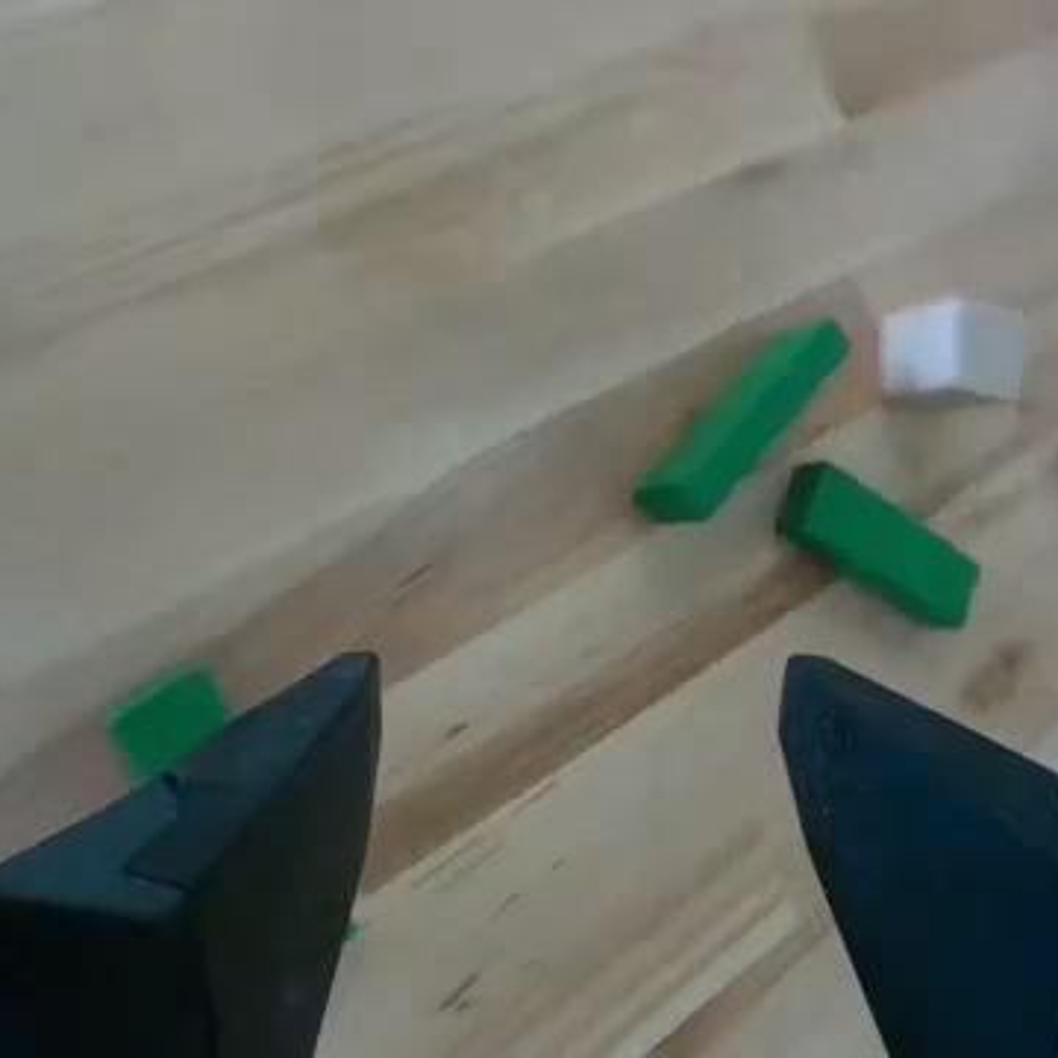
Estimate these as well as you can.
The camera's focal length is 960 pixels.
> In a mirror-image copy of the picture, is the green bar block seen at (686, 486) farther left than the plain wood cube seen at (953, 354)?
no
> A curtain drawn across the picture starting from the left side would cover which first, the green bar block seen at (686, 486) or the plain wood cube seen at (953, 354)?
the green bar block
